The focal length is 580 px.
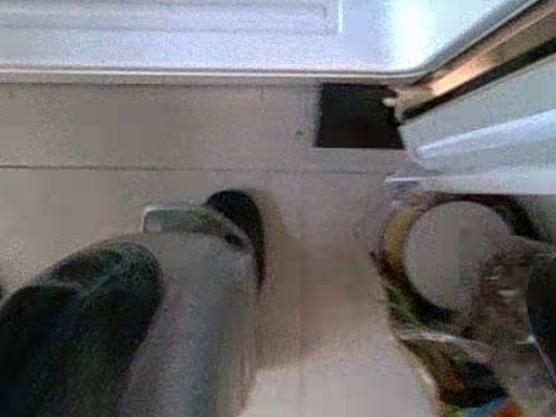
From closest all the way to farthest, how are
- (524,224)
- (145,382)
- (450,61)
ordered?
(145,382), (450,61), (524,224)

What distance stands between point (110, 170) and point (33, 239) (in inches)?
4.35

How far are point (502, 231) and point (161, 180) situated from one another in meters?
0.347

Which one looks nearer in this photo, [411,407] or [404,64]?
[404,64]

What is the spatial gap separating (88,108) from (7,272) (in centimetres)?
19.4

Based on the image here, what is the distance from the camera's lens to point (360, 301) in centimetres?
62.9

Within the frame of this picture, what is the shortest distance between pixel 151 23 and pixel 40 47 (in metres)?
0.098

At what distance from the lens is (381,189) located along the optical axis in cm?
62.6

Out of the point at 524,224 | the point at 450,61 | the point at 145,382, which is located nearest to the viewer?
the point at 145,382

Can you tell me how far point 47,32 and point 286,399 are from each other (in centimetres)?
44.0

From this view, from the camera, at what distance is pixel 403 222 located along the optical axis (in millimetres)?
582

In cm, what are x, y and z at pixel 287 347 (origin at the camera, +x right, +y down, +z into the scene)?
(1.1, 15.3, 63.2)

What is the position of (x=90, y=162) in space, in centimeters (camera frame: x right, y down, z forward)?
(-19.4, -4.7, 60.0)

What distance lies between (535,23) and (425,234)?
307 millimetres

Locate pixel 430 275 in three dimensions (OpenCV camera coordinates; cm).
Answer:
(14.8, 6.5, 55.4)

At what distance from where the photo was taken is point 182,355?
10.7cm

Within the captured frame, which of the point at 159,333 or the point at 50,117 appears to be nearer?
the point at 159,333

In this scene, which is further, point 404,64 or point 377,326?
point 377,326

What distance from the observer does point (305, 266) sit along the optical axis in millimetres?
627

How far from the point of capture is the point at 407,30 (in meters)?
0.472

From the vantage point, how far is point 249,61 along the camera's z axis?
500mm

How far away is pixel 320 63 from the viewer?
49.8 centimetres

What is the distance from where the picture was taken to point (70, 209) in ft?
1.993
